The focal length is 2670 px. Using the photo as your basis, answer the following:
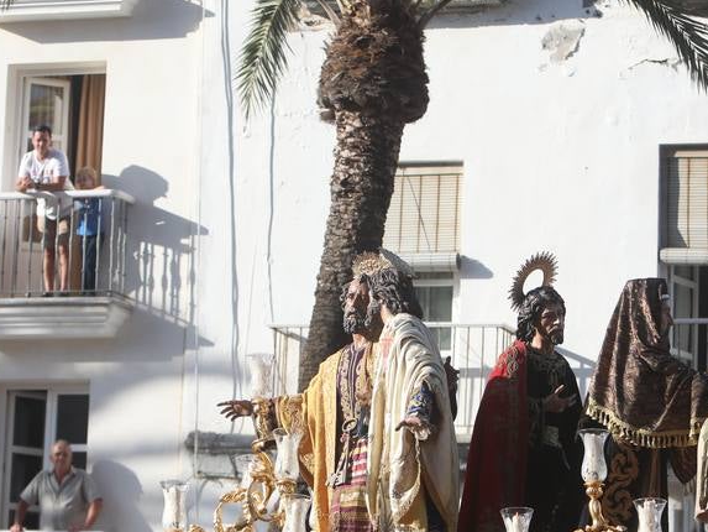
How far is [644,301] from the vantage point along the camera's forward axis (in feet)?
45.3

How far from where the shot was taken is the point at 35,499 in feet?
83.9

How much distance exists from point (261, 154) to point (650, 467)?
12389 millimetres

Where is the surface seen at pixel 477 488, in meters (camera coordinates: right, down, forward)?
(0.64, 1.15, 13.98)

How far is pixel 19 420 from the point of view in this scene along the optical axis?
26.7 meters

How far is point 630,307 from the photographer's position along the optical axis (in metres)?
13.9

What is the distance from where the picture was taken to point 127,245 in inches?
1027

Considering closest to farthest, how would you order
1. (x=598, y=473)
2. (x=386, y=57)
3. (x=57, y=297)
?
(x=598, y=473) → (x=386, y=57) → (x=57, y=297)

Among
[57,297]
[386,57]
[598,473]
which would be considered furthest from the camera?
[57,297]

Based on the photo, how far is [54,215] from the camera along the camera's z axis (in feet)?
84.9

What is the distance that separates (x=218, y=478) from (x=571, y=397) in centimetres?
1163

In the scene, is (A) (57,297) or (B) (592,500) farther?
(A) (57,297)

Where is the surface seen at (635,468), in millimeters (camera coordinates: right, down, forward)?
(1447, 1037, 13821)

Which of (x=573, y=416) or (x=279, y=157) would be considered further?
(x=279, y=157)

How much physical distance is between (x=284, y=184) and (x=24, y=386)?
3346mm

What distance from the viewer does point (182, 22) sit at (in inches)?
1035

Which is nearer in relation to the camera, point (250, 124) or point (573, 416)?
point (573, 416)

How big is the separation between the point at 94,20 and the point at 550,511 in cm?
1336

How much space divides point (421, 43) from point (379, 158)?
1.01 m

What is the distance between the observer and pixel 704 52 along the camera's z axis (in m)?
22.8

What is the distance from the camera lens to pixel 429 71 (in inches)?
1000

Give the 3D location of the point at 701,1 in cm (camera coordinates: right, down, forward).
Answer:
(316, -240, 2439)

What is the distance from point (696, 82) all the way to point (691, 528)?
14.1ft
